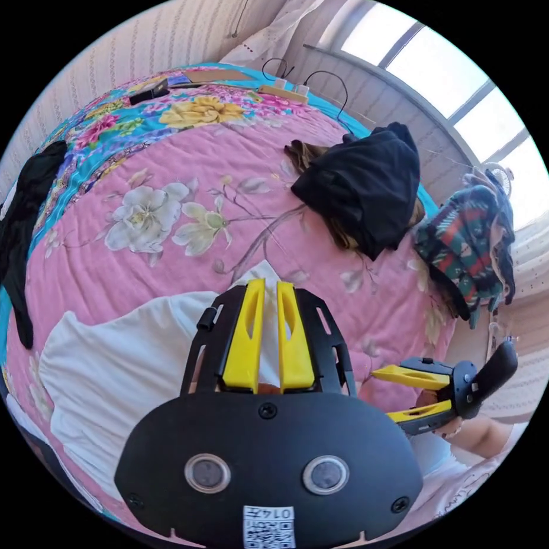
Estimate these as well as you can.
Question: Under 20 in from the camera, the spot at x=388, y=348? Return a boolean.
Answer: true

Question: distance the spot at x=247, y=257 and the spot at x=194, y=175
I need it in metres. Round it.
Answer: 0.14 m

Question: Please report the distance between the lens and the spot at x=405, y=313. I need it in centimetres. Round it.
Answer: 22 cm

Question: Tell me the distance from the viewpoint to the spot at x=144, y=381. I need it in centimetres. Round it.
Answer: 11 cm

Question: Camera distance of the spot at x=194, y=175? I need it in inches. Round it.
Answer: 7 in

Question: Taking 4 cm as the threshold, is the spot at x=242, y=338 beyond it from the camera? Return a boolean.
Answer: true

